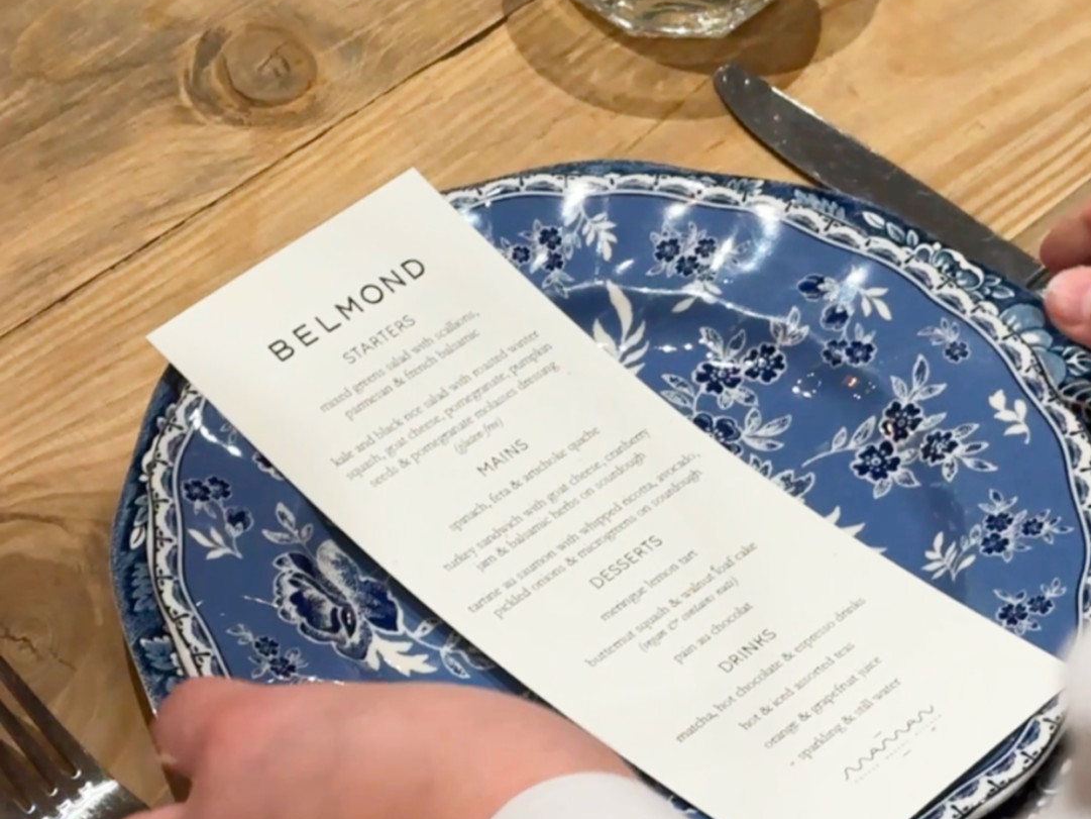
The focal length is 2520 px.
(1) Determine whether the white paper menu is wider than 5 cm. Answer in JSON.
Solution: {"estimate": true}
